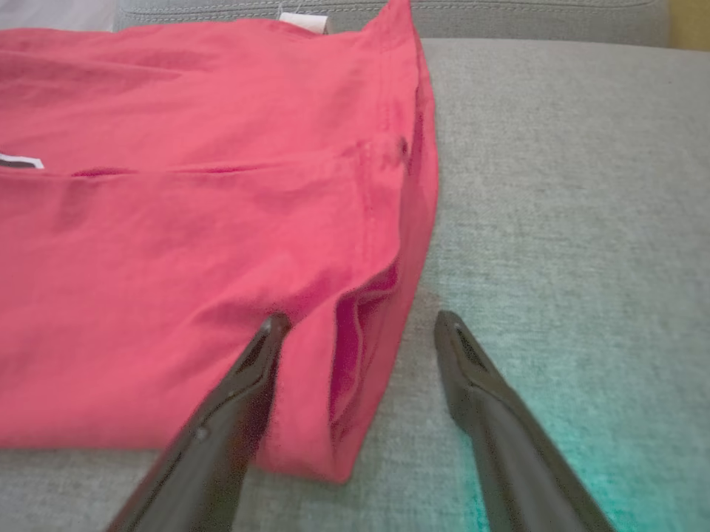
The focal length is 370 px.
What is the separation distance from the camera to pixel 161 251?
4.48 inches

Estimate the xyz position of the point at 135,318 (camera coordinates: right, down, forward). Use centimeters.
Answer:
(-6.2, 1.5, 10.2)

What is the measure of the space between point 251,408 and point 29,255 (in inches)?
3.75

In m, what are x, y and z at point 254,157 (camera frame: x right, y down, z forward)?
(-0.037, -0.039, 0.137)

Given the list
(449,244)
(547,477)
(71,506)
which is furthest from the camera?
(449,244)

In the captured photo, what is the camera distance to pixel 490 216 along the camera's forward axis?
0.122 m

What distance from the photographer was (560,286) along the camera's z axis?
10.6cm

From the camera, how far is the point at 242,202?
122 mm

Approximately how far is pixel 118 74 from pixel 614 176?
0.219 metres

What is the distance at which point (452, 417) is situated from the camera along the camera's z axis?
84mm

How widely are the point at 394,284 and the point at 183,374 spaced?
2.33 inches

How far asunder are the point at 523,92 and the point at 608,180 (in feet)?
0.206

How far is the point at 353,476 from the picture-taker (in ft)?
0.264

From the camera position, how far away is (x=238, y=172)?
127 millimetres

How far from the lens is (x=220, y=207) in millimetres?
121

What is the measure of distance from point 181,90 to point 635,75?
21.8cm

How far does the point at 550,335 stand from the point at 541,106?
11.2 centimetres

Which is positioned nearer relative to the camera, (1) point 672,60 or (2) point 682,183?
(2) point 682,183

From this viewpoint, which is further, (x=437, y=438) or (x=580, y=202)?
(x=580, y=202)

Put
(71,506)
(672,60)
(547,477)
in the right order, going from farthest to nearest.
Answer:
1. (672,60)
2. (71,506)
3. (547,477)

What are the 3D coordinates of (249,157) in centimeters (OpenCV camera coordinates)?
(-3.9, -3.9, 13.7)

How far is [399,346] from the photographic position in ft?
0.323

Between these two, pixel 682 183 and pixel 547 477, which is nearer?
pixel 547 477
